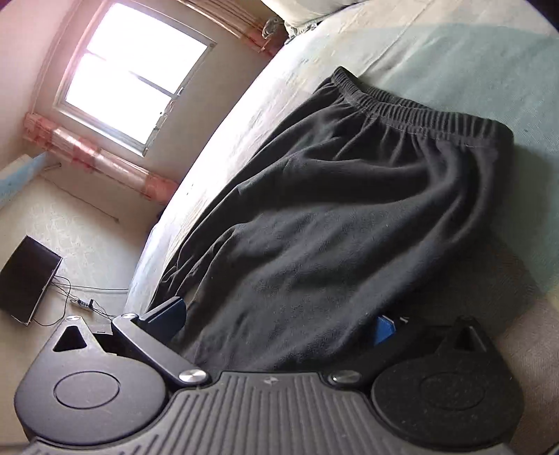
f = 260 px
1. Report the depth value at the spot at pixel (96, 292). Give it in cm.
186.6 cm
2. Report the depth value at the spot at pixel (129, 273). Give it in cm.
225.1 cm
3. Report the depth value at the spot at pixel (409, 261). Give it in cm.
11.8 cm
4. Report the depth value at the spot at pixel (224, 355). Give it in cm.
22.8 cm
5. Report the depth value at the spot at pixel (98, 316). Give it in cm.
172.8 cm
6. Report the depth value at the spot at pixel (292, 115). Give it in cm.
30.8 cm
